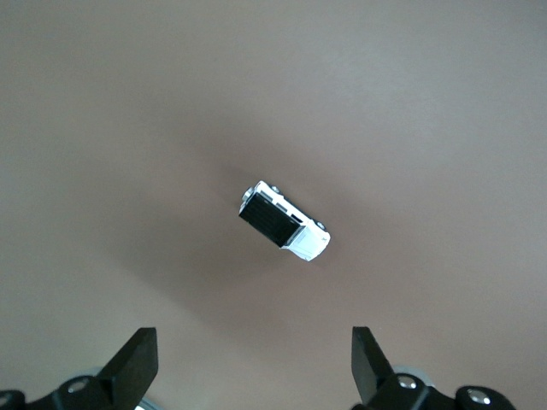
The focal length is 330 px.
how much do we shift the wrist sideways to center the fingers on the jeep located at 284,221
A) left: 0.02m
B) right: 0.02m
B
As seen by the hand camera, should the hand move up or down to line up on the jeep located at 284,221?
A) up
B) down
A
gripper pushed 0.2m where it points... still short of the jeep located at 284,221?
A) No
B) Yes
B
